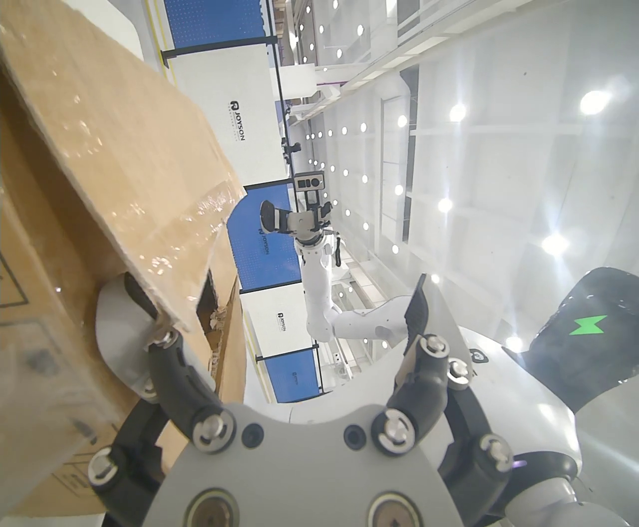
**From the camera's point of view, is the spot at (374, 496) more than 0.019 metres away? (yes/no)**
yes

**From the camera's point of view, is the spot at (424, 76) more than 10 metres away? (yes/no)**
no

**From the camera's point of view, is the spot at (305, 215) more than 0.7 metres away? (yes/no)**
no

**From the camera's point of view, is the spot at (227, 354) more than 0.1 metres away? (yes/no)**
yes

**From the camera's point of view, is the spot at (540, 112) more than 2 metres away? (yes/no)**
yes

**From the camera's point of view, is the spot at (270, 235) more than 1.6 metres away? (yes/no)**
yes

